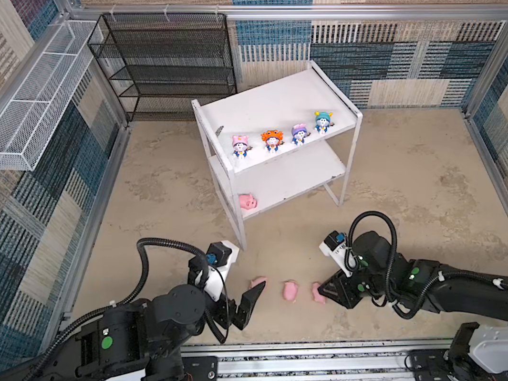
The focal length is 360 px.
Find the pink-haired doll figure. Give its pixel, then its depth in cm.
(240, 146), 66.4 cm
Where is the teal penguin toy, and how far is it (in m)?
(323, 120), 0.701 m
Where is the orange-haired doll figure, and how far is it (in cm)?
(272, 139), 67.1 cm
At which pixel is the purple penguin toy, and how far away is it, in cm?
(299, 132), 68.1 cm
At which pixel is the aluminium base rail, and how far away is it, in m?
(360, 371), 0.766 m
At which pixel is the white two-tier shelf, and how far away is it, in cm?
(274, 140), 67.2 cm
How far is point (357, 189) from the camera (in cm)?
104.7
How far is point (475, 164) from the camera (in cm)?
110.4
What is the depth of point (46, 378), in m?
0.486
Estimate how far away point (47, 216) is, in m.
0.872
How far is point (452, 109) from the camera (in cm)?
125.4
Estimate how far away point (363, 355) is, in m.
0.785
